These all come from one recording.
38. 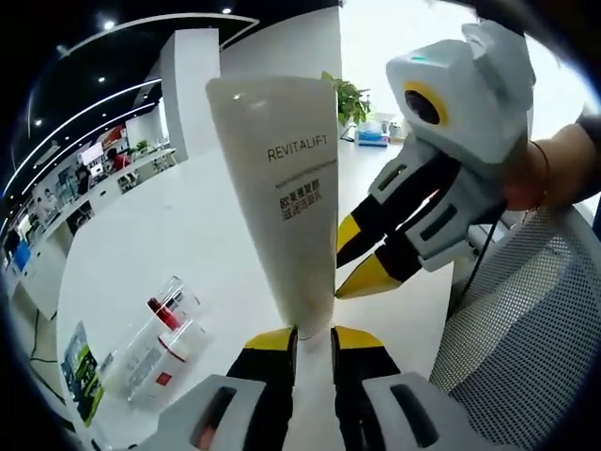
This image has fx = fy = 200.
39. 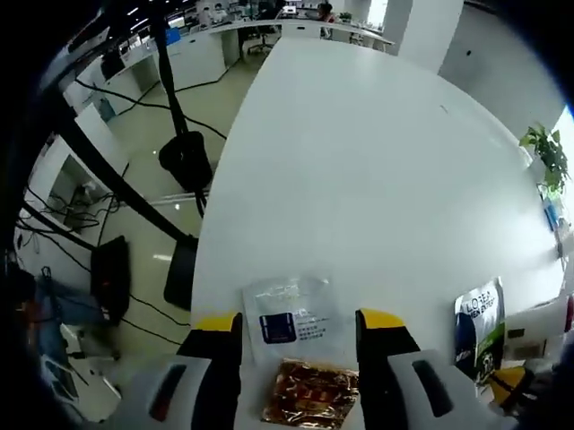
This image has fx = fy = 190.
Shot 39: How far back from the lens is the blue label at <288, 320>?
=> Close to 12.2 centimeters.
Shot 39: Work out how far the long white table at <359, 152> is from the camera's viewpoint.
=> It's 18.8 centimeters away.
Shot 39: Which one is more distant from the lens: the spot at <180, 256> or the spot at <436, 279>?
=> The spot at <180, 256> lies farther out.
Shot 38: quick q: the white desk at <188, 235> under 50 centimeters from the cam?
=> yes
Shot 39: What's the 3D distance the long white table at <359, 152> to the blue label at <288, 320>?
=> roughly 17.7 centimeters
